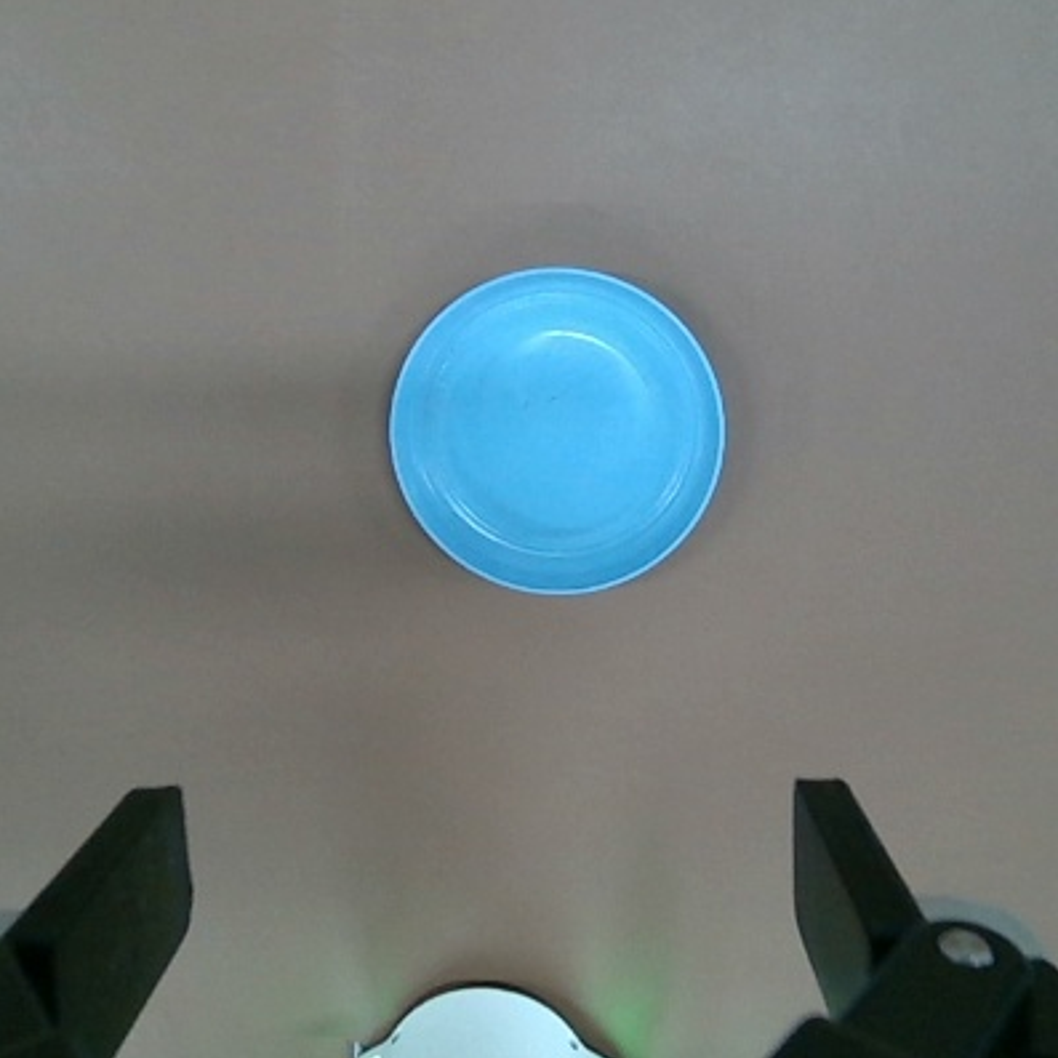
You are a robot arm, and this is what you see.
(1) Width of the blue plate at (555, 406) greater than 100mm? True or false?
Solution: true
